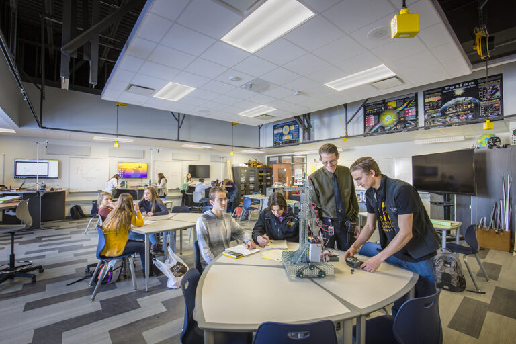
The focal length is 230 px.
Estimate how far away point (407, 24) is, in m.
1.610
